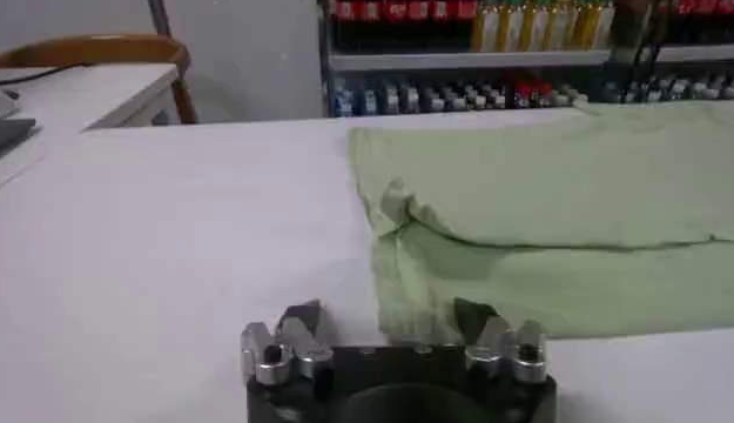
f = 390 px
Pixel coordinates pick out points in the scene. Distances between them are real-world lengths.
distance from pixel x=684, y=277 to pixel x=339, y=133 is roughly 348 mm
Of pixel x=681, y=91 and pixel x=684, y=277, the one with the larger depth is pixel x=681, y=91.
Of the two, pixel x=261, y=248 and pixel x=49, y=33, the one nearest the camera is pixel x=261, y=248.
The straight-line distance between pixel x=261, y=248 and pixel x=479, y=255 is 156 mm.
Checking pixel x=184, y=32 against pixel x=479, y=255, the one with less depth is pixel x=479, y=255.
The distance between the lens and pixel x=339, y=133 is 465 mm.
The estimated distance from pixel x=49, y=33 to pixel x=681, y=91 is 2376 mm.
